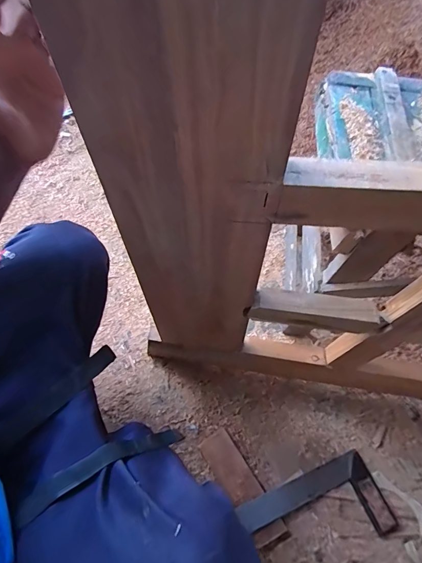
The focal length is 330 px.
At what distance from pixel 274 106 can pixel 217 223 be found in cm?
12.5

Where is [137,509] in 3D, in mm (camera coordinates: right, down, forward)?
(-68, 202, 323)

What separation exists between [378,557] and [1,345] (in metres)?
0.711

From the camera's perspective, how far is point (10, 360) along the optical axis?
1.286 feet

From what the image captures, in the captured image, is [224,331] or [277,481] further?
[277,481]

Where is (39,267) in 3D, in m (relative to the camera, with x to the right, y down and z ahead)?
(-0.204, -0.018, 0.379)

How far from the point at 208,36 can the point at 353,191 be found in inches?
6.04

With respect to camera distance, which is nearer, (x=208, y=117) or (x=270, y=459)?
(x=208, y=117)

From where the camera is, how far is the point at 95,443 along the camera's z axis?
1.317 ft

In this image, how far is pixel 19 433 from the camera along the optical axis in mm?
397

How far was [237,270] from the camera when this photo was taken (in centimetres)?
37.7

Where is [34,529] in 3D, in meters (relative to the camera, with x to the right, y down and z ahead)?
(-0.179, 0.245, 0.353)

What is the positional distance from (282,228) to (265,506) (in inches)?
24.31

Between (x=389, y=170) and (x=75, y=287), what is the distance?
34.8cm

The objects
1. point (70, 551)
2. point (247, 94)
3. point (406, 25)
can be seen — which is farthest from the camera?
point (406, 25)

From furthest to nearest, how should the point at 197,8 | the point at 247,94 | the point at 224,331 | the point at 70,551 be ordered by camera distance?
the point at 224,331, the point at 70,551, the point at 247,94, the point at 197,8

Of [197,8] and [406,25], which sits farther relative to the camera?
[406,25]

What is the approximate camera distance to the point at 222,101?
193mm

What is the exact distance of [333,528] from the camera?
2.209 feet

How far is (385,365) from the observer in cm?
67.8

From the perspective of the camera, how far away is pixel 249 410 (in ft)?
2.407

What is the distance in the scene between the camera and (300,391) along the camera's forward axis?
2.506 feet

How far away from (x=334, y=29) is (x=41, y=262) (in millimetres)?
1090
